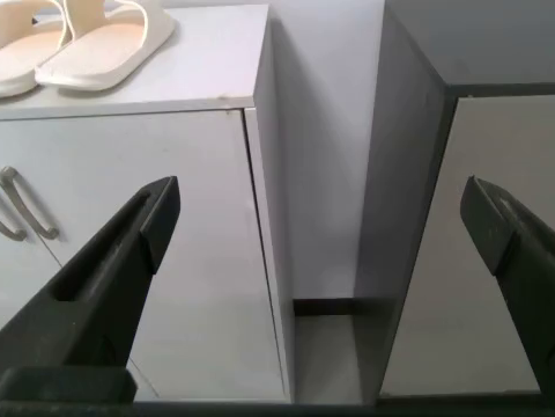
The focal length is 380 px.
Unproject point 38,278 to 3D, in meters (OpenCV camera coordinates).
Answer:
(-0.380, 0.112, 0.616)

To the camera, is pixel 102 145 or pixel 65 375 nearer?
pixel 65 375

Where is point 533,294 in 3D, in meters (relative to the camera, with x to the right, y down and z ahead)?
(0.061, 0.021, 0.086)

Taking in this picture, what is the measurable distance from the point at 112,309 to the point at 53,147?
39.9 cm

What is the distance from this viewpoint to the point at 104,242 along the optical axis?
9.3cm

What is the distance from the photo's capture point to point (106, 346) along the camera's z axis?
8.0cm

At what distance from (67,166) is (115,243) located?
0.394 m

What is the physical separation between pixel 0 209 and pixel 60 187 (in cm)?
10.2

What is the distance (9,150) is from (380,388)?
0.810 m

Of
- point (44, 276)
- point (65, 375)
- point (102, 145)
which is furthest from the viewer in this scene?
point (44, 276)

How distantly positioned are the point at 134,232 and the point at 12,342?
1.42 inches

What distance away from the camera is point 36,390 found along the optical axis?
5.8cm

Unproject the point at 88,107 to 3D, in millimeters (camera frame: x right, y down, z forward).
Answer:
(-183, -98, 373)

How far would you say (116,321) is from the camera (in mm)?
84

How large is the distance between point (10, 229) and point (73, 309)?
0.553m

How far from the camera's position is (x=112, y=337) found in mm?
83

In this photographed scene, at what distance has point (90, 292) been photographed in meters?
0.081

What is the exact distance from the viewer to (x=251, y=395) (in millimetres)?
952

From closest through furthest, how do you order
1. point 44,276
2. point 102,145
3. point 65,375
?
point 65,375, point 102,145, point 44,276

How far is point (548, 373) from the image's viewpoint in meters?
0.080

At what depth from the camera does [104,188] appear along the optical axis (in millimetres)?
458

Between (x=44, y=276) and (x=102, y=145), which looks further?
(x=44, y=276)

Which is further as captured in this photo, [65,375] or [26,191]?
[26,191]
